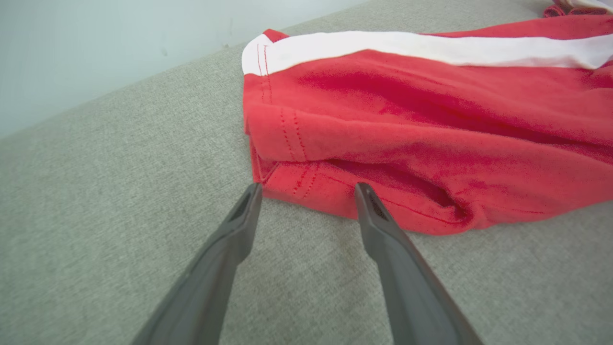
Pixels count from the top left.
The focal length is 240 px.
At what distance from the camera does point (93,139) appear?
15 centimeters
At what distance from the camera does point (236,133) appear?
14 centimeters
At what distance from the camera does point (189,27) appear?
30 centimeters
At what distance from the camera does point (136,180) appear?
12 centimeters
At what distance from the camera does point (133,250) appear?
10 centimeters
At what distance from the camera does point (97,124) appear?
16 centimeters
